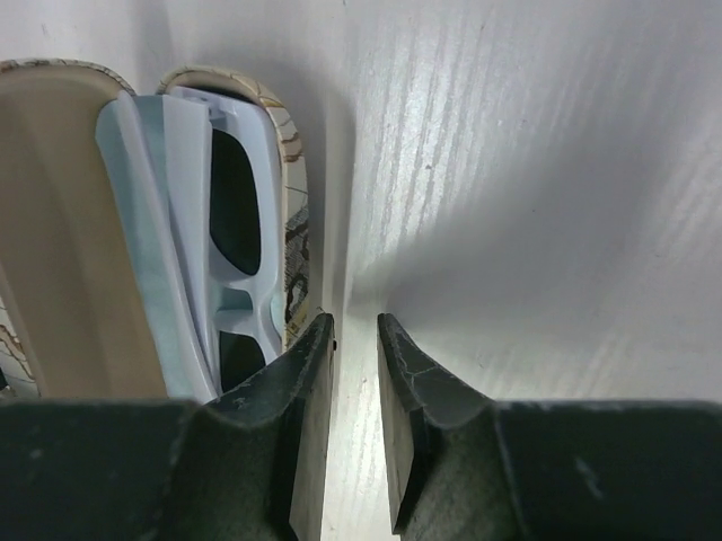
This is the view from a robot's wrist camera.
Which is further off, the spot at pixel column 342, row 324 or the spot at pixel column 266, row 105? the spot at pixel column 342, row 324
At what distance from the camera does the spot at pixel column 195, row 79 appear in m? about 0.116 meters
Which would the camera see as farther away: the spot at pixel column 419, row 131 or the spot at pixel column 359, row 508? the spot at pixel column 359, row 508
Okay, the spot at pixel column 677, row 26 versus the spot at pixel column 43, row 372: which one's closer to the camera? the spot at pixel column 677, row 26
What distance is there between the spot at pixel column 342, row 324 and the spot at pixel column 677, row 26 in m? about 0.122 meters
